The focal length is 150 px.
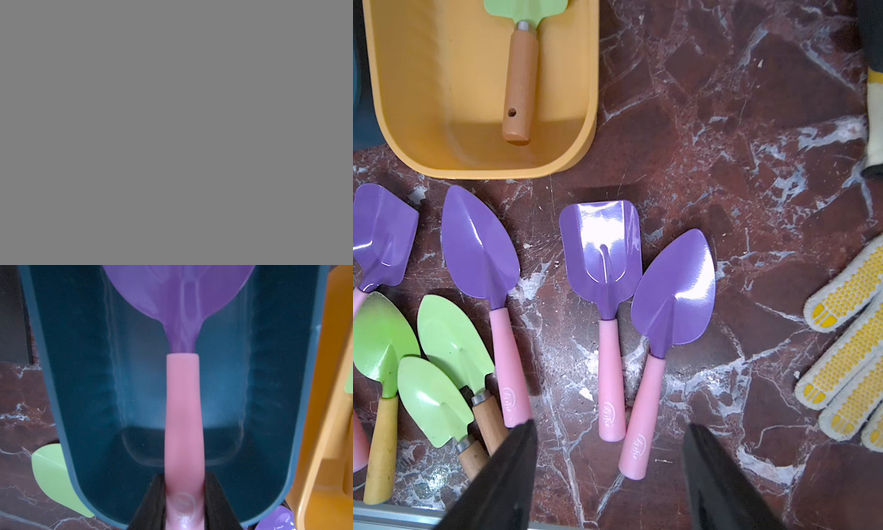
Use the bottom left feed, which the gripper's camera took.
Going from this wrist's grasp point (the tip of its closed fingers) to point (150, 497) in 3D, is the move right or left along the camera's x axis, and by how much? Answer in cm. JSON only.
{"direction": "left", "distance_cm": 1.8}

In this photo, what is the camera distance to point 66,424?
0.106 m

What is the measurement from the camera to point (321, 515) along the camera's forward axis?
0.487ft

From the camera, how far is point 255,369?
0.449 ft

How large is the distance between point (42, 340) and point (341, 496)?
322mm

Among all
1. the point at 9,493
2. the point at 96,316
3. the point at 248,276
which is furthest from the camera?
the point at 9,493

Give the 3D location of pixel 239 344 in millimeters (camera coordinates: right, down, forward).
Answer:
(62, -48, 142)

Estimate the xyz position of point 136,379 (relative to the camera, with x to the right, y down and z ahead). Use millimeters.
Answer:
(-41, -18, 157)

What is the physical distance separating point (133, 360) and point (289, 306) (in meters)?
0.134

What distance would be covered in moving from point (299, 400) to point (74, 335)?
161mm

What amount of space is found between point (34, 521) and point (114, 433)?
0.190 metres

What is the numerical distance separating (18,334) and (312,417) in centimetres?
27.1

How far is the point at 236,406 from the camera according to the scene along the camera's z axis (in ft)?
0.508

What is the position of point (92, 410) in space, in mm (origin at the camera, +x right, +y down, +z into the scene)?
(-70, 10, 130)

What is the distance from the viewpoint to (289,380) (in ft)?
0.315

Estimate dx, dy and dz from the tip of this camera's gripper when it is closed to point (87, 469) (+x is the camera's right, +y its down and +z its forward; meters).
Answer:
(-0.075, 0.003, 0.026)

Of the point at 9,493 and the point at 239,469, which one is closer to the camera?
the point at 239,469

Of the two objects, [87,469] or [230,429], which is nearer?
[87,469]

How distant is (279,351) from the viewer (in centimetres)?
10.5

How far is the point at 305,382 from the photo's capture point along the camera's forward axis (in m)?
0.086

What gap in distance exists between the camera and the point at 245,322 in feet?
0.447

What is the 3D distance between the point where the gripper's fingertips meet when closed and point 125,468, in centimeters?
8.2

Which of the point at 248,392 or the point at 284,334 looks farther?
the point at 248,392

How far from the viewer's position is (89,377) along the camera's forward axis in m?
0.128

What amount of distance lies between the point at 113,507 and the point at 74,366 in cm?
10.8

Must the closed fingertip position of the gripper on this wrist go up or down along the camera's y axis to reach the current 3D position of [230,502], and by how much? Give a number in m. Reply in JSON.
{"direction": "down", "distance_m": 0.035}

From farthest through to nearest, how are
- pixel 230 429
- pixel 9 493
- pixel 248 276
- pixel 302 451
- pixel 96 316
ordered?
1. pixel 9 493
2. pixel 230 429
3. pixel 96 316
4. pixel 302 451
5. pixel 248 276
